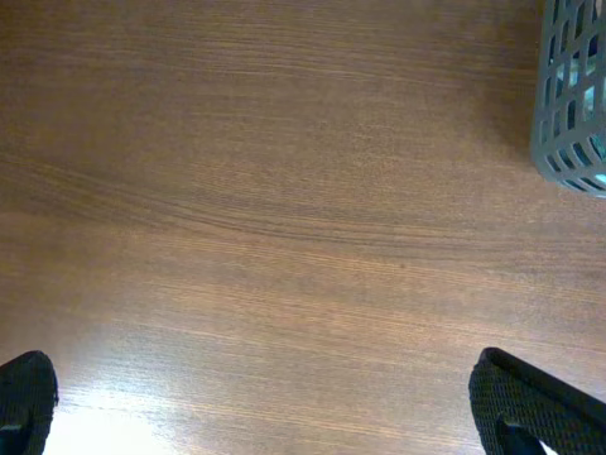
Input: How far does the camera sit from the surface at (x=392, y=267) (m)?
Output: Somewhere near 0.406 m.
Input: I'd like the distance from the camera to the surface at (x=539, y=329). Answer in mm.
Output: The depth is 396 mm.
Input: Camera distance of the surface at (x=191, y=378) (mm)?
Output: Somewhere near 413 mm.
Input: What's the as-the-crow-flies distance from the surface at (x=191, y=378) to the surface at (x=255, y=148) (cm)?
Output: roughly 24.5 cm
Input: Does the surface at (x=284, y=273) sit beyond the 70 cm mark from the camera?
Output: nope
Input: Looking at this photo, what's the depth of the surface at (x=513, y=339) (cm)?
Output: That's 39.7 cm.
